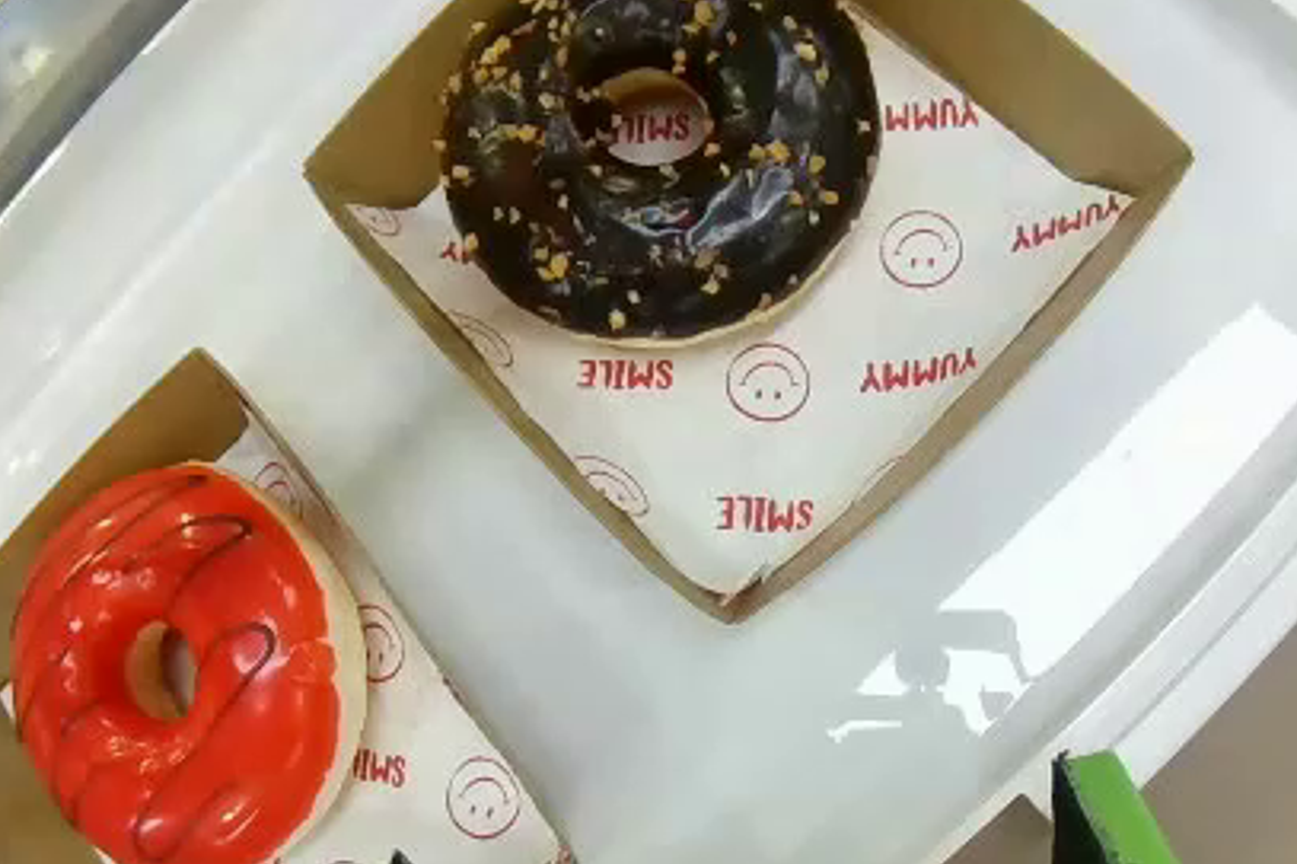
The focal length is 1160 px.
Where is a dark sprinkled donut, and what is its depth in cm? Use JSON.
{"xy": [616, 247], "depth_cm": 22.3}
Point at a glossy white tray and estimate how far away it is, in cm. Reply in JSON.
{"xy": [753, 785], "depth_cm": 23.3}
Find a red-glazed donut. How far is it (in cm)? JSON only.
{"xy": [192, 795], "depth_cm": 22.8}
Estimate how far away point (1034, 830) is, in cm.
22.5
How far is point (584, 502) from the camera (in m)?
0.23
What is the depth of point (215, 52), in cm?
28.8
